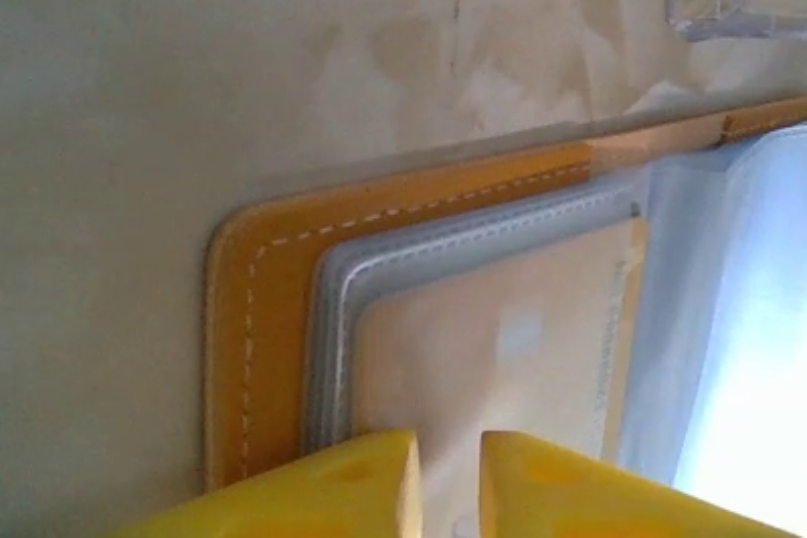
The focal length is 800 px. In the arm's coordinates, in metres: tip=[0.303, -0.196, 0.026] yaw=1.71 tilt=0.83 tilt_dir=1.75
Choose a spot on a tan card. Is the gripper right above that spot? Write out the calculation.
Tan card: pixel (494, 354)
Spot straight below the gripper: (423, 453)
Error right in the image: about 0.013 m
Error up in the image: about 0.007 m
Image right, in the arm's axes = (cos(yaw), sin(yaw)) = (cos(1.71), sin(1.71)) = (-0.139, 0.990)
Image up, in the arm's axes = (-sin(yaw), cos(yaw)) = (-0.990, -0.139)
Move = error right * image right + error up * image up = 0.013 * (-0.139, 0.990) + 0.007 * (-0.990, -0.139) = (-0.009, 0.012) m
New position = tip + move = (0.303, -0.196) + (-0.009, 0.012) = (0.294, -0.184) m
Distance to move = sqrt((-0.009)^2 + 0.012^2) = 0.015 m
Lined up (within 0.02 m)? 0.015 < 0.02, so yes
